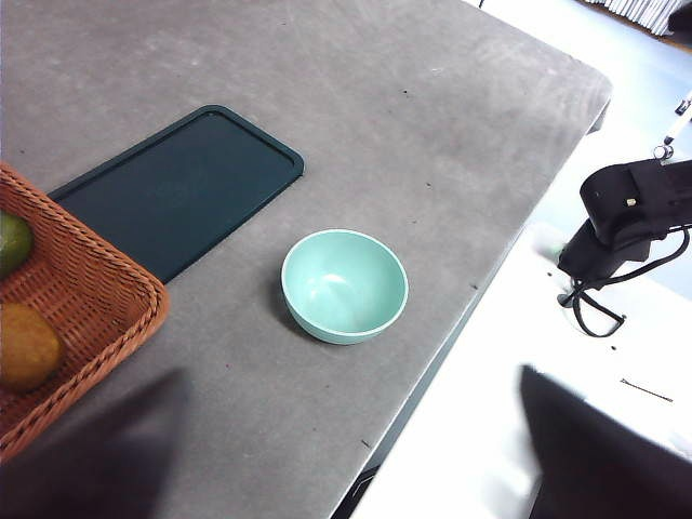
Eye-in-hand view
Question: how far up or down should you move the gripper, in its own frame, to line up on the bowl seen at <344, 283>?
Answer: down: 13.3 centimeters

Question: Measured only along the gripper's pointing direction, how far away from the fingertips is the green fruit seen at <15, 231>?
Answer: 30.0 centimeters

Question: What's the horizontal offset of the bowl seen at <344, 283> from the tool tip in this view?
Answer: left: 1.1 centimeters

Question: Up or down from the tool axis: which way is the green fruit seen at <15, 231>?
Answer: down

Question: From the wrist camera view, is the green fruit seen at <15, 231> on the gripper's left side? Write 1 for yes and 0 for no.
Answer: 1

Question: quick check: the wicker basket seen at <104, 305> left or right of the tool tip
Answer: left

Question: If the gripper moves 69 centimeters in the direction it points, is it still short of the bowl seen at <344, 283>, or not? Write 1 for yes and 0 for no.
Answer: 0

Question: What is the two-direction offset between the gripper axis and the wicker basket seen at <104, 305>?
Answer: left: 22.4 centimeters / down: 12.1 centimeters

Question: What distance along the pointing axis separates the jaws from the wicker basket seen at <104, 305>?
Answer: 29.4 centimeters

